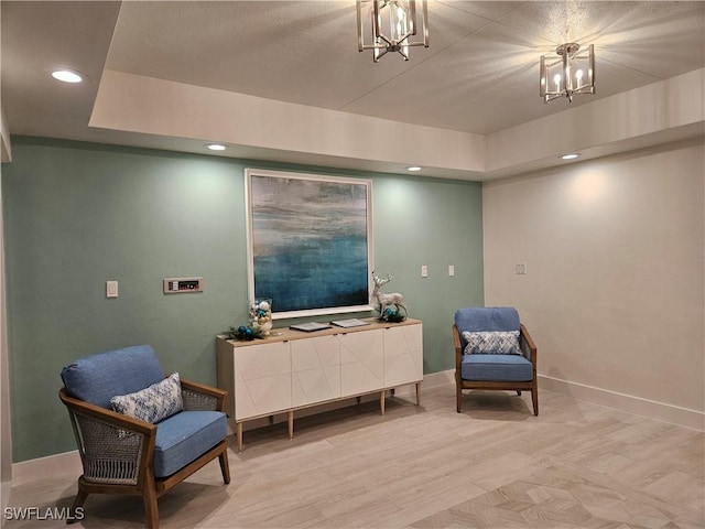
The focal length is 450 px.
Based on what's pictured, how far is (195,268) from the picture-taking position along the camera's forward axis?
348 centimetres

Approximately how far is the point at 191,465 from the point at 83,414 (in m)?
0.62

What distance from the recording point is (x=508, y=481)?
2.75 meters

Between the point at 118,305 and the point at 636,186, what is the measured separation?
4166 millimetres

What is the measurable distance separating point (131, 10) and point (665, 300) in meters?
4.11

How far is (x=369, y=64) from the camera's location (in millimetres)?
2773

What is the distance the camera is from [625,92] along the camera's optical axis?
335cm

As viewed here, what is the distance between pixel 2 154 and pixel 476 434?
3.69 metres

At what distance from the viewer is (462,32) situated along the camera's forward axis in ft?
7.82

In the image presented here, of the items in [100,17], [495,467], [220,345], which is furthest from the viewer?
[220,345]

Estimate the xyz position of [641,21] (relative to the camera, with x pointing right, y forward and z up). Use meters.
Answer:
(1.49, 2.32, 1.25)

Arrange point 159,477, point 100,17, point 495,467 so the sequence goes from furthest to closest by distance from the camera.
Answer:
point 495,467 > point 159,477 > point 100,17

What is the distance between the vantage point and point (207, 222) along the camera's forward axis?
3.53 meters

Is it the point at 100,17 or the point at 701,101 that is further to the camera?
the point at 701,101

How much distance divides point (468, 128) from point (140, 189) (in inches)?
116

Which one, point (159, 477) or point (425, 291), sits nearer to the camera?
point (159, 477)

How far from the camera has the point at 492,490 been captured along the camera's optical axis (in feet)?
8.64

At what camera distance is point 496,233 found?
5.04 m

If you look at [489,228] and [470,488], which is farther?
[489,228]

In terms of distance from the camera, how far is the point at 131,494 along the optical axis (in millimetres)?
2270

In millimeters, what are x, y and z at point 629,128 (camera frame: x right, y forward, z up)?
(2065, 3350, 1014)

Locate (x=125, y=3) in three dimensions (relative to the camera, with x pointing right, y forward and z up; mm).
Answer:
(-1035, 2045, 1185)

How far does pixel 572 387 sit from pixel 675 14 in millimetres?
3199
